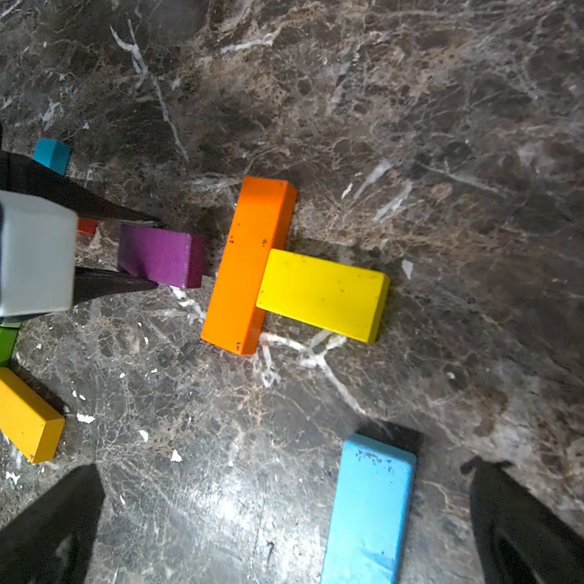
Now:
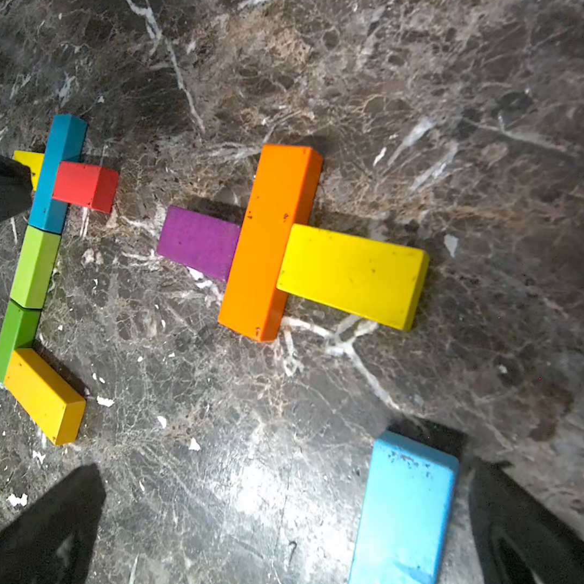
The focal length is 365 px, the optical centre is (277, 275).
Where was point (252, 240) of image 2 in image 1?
[233, 262]
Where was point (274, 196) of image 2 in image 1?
[254, 223]
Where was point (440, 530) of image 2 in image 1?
[401, 519]
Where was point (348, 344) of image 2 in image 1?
[320, 356]
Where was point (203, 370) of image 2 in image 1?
[185, 384]
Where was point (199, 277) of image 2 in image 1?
[182, 296]
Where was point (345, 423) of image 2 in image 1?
[318, 429]
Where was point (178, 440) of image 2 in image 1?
[159, 453]
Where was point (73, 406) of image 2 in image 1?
[52, 423]
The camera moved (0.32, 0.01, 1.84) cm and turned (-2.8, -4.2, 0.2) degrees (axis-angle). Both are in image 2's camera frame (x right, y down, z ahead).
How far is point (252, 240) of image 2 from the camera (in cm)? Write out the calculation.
Match in image 1: (233, 262)
Lens distortion: small
With the camera's turn undone = (233, 262) rotated by (2.8, 4.2, -0.2) degrees = (260, 244)
Parallax in x = 260 - 252 = 8 px, too small to triangulate
Depth by eye ≈ 18.1 cm
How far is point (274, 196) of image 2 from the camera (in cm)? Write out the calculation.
Match in image 1: (254, 223)
Lens distortion: small
With the camera's turn undone = (254, 223) rotated by (2.8, 4.2, -0.2) degrees = (280, 205)
Parallax in y = 205 - 196 = 9 px, too small to triangulate
Depth by eye ≈ 17.7 cm
